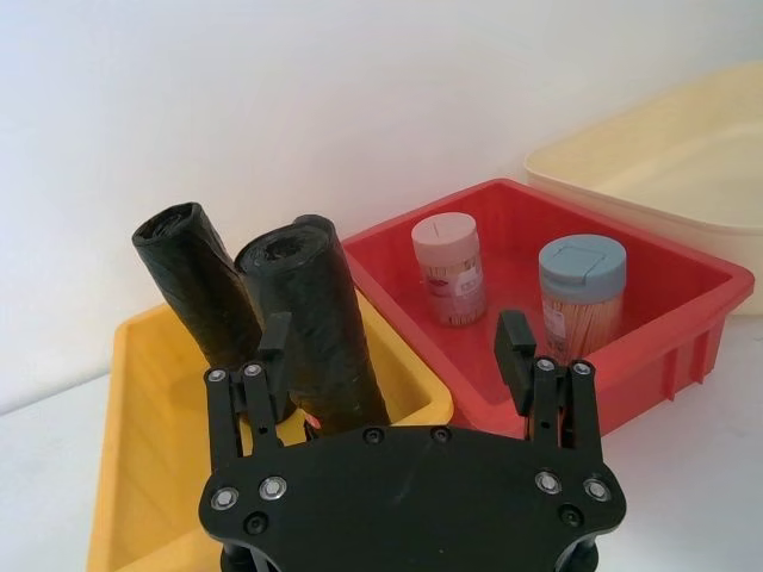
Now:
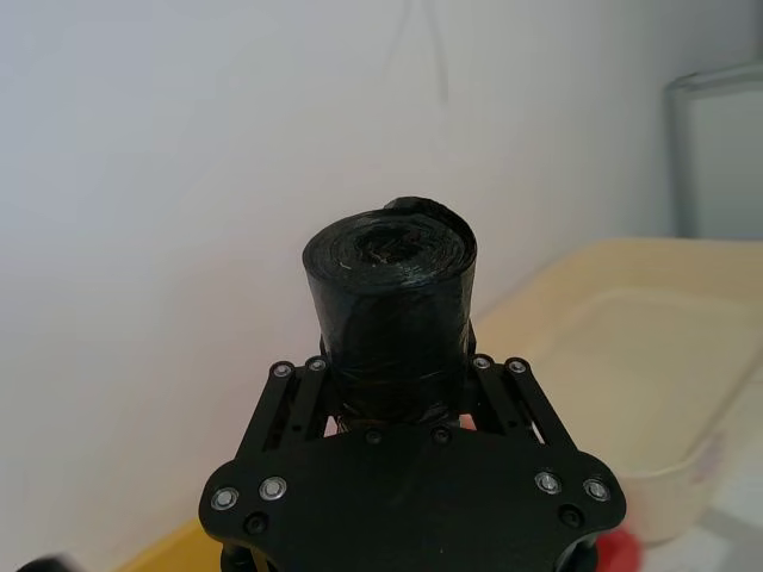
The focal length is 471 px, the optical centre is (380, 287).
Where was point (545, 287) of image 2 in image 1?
[670, 114]
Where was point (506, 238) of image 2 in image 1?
[639, 51]
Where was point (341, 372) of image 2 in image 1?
on the gripper
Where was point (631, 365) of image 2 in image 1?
[752, 196]
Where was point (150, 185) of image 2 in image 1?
out of view
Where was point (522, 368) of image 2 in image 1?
on the gripper
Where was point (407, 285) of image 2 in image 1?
moved
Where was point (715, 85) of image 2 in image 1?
out of view
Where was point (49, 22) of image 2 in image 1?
out of view
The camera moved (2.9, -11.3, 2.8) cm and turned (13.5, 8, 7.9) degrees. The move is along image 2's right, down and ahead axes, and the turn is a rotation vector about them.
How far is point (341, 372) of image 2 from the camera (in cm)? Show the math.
In image 1: it moves with the camera, so can't triangulate
Depth ≈ 14.3 cm
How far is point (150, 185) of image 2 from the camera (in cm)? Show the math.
In image 1: out of view, so can't triangulate
Depth ≈ 36.2 cm
